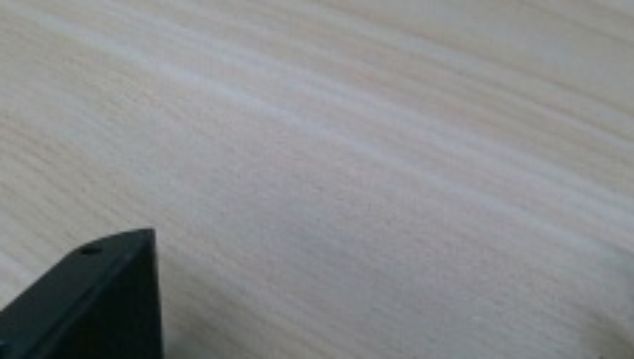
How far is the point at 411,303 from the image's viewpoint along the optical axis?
108 mm

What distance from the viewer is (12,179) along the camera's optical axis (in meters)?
0.12

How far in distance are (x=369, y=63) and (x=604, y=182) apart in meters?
0.06

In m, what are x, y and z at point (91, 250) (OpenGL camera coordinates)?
(-0.029, -0.009, -0.081)

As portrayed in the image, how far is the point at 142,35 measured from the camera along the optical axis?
143mm

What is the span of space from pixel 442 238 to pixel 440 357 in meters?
0.02

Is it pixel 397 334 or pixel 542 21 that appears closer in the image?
pixel 397 334

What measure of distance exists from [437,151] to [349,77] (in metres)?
0.03

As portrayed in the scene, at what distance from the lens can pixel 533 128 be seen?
0.13 metres

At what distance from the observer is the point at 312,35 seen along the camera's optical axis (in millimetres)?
141

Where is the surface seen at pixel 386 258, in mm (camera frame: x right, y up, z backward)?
(13, -15, -113)

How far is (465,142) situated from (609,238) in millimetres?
33

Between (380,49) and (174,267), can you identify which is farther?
(380,49)

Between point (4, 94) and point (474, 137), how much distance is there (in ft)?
0.33

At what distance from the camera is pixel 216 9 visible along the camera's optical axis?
0.15 meters

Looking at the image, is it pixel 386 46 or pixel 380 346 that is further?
pixel 386 46

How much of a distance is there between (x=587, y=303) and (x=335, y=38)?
78 millimetres

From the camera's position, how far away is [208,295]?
11.0cm

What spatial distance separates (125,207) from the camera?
0.12 m

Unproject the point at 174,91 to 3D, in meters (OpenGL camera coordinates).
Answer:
(-0.030, 0.019, -0.134)

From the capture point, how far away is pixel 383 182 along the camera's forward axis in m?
0.12
